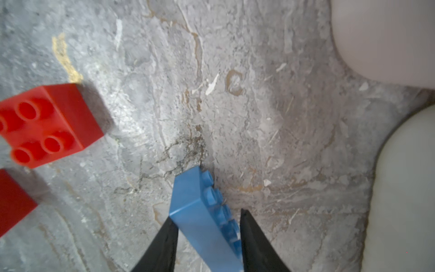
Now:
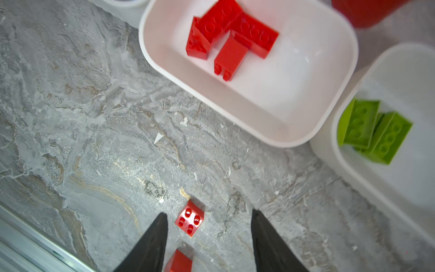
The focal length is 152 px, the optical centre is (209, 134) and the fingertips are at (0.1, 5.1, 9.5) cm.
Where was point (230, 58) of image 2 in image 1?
out of view
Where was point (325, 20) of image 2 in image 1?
out of view
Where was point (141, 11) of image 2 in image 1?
out of view
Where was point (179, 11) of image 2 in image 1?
out of view
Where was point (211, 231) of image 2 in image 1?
[104, 178]
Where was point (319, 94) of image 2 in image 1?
out of view
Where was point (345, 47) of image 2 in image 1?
out of view
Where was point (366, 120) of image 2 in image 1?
out of view
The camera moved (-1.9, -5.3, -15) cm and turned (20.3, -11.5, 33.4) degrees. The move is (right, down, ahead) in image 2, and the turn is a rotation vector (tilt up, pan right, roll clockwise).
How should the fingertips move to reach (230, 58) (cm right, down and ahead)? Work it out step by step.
In image 1: out of view, so can't triangulate
Depth by eye ≈ 21.6 cm
Right of the camera ≈ 3.0 cm
Down from the camera ≈ -10.0 cm
From the fingertips = (right, down, depth) − fingertips = (3.0, -10.0, 21.6) − (0.1, 5.1, 9.5) = (2.9, -15.1, 12.1) cm
Between the fingers? no
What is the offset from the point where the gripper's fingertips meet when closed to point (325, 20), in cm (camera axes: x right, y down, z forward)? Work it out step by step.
In image 1: out of view, so can't triangulate
Depth by eye ≈ 18.9 cm
Right of the camera ≈ 14.5 cm
Down from the camera ≈ -13.3 cm
From the fingertips = (right, down, depth) − fingertips = (14.5, -13.3, 18.9) − (0.1, 5.1, 9.5) = (14.4, -18.4, 9.4) cm
Between the fingers? no
